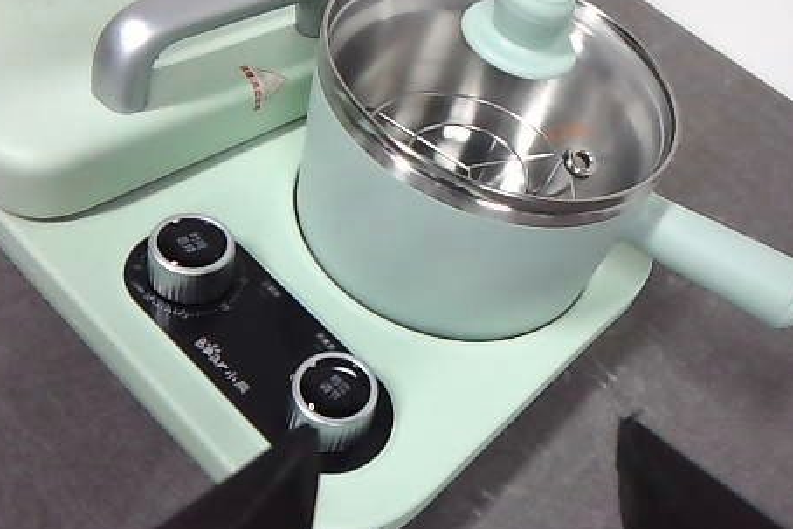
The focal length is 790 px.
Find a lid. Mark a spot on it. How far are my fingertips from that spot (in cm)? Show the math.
Where the fingertips would meet: at (472, 448), depth ≈ 12.3 cm
Lid: at (489, 86), depth ≈ 33.2 cm
Ahead = object depth − fingertip depth = 33.2 − 12.3 = 20.9 cm
Right of the fingertips ≈ 0.9 cm
Down from the fingertips ≈ -10.3 cm
Straight-line distance = √(ahead² + right² + down²) = √(20.9² + 0.9² + (-10.3)²) = 23.3 cm
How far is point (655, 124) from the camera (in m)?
0.345
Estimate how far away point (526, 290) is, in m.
0.330
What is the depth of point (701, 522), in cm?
8.8
